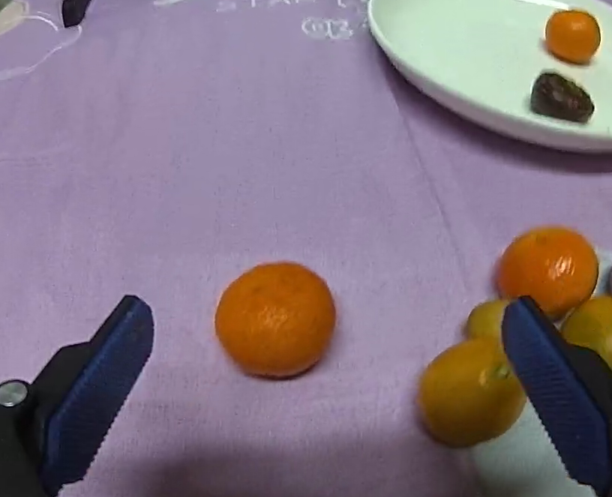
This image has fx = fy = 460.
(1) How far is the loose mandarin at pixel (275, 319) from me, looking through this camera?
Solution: 15.4 cm
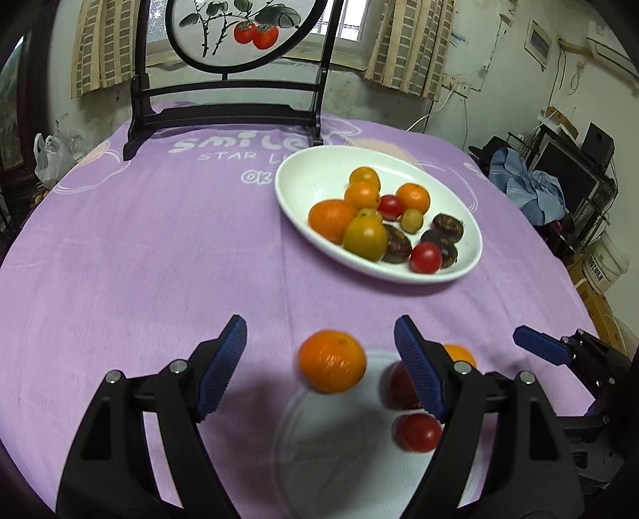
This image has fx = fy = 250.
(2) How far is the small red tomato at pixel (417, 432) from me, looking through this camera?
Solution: 11.0 cm
